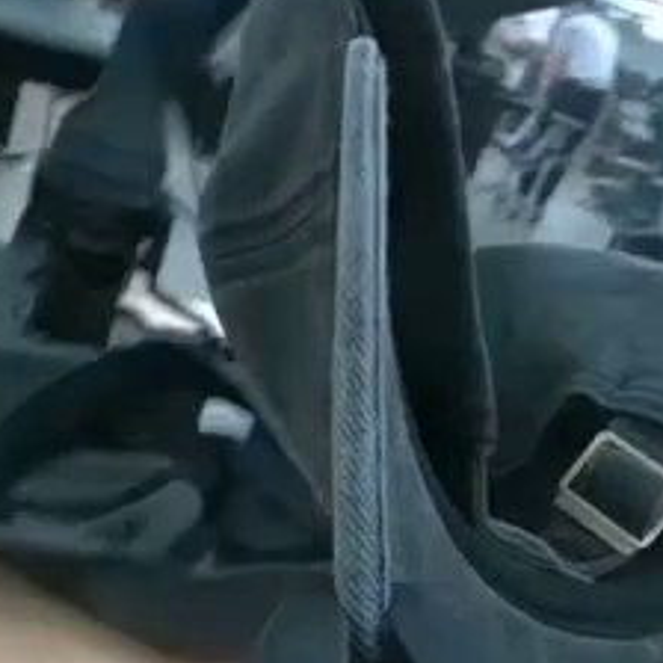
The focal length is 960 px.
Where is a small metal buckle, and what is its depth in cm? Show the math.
Position in the image: (628, 543)
Endpoints: (592, 534), (648, 457)
Span in pixels = √((648 − 592)² + (534 − 457)²) = 95 px
Real span ≈ 1.7 cm
Distance = focal length × real span ÷ span in pixels = 960 × 1.7 ÷ 95 = 17.2 cm
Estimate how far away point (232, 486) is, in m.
0.562
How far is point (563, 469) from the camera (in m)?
0.173
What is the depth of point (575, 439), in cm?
17.4
